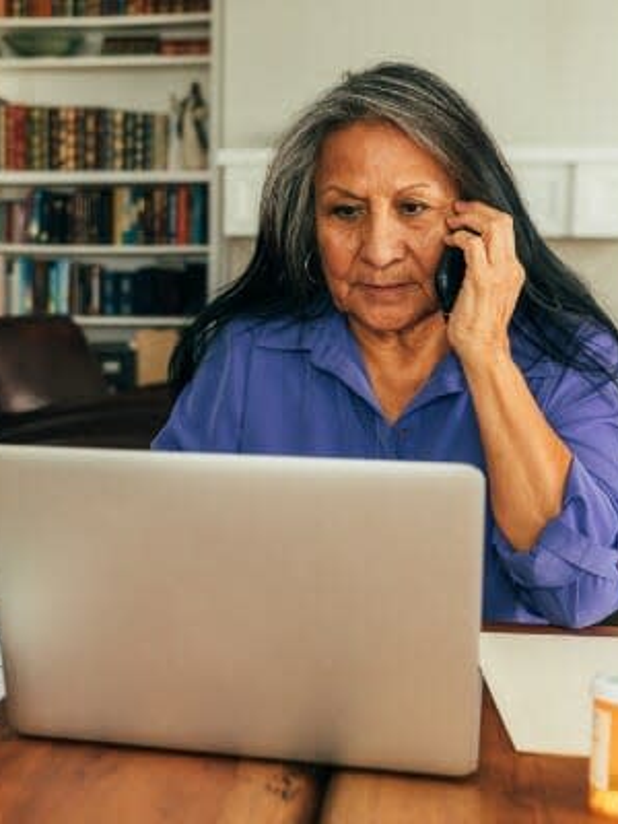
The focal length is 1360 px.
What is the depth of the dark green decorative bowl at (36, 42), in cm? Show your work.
Edges: (0, 43), (84, 43)
Physical size: about 36.7 cm
Apparent size = 84 - 0 = 84 px
Distance = focal length * physical size / apparent size = 1360 * 36.7 / 84 = 594.2 cm
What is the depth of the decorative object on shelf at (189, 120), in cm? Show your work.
Edges: (191, 81), (191, 170)
Physical size: about 37.7 cm
Apparent size = 170 - 81 = 89 px
Distance = focal length * physical size / apparent size = 1360 * 37.7 / 89 = 576.1 cm
